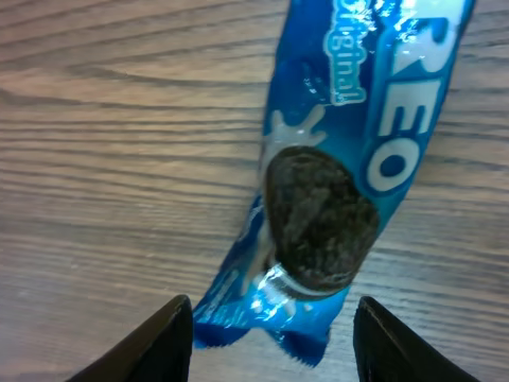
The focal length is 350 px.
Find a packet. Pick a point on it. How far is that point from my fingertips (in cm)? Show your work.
Where the fingertips would meet: pixel (270, 316), depth ≈ 9.5 cm
Packet: pixel (367, 51), depth ≈ 8.8 cm
Forward = object depth - fingertip depth = 8.8 - 9.5 = -0.7 cm
Right of the fingertips ≈ 2.5 cm
Down from the fingertips ≈ -7.0 cm
Straight-line distance = sqrt(forward^2 + right^2 + down^2) = sqrt((-0.7)^2 + 2.5^2 + (-7.0)^2) = 7.5 cm
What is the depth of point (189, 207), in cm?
15.4
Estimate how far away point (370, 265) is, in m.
0.141
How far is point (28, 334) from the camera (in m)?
0.202
